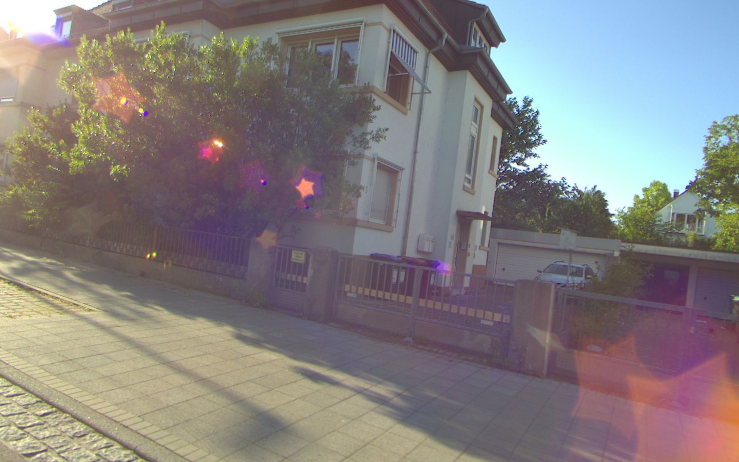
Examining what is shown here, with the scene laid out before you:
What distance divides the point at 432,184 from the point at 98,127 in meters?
9.23

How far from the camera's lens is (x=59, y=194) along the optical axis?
11.5 meters

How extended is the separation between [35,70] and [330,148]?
50.5 feet

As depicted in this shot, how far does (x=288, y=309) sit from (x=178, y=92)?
4.32 meters

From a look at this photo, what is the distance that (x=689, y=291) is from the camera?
22.4 m

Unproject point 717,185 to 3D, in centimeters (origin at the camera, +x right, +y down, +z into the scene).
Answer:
(2076, -261, 2965)

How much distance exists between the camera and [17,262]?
386 inches

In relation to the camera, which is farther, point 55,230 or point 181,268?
point 55,230

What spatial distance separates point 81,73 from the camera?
9.82m

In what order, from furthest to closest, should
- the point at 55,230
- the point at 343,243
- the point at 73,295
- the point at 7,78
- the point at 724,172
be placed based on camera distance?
the point at 724,172 > the point at 7,78 > the point at 55,230 > the point at 343,243 > the point at 73,295

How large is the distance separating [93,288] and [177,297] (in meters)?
1.39

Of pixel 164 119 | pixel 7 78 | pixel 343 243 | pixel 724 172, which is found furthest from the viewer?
pixel 724 172

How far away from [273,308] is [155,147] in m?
4.48

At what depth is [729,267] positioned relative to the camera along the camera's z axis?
2178cm

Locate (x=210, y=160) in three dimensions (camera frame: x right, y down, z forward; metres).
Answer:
(-3.09, -1.32, 9.29)

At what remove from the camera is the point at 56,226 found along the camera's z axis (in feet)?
40.9

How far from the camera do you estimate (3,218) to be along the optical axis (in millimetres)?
13592

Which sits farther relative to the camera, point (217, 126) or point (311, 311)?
point (217, 126)

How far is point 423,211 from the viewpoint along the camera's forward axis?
14428mm

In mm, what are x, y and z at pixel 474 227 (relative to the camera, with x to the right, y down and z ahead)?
(3650, -113, 16942)

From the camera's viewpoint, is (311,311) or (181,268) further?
(181,268)

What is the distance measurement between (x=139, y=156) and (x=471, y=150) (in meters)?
10.8

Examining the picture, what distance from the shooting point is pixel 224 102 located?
914 cm
